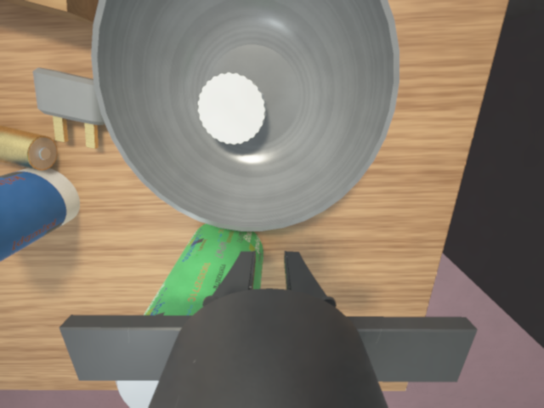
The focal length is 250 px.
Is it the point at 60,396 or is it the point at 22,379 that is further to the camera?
the point at 60,396

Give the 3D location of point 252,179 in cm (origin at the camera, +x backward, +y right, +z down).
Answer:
(-19.0, -1.4, -1.8)

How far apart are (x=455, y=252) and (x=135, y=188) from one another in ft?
1.993

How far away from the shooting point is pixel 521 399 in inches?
65.24

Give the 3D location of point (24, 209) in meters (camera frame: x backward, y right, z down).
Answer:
(-0.170, -0.165, 0.004)

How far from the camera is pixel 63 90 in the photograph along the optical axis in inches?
6.56

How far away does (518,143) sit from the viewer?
15.36 inches

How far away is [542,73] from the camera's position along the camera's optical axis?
0.352 meters

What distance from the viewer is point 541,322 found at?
36.0cm

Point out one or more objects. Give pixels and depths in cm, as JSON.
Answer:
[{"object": "cap", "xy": [232, 108], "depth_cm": 15.6}, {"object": "bowl", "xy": [301, 81], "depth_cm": 17.3}, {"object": "battery", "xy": [26, 149], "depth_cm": 17.5}, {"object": "plug", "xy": [68, 102], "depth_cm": 16.9}]

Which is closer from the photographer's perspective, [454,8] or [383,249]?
[454,8]

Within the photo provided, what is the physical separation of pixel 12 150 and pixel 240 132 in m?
0.159

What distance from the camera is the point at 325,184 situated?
16.8 centimetres

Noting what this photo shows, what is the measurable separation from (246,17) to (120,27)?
0.235 ft

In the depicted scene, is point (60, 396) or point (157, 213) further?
point (60, 396)

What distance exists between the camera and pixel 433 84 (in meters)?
0.176

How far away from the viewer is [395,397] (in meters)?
1.676

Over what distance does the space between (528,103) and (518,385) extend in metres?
2.139
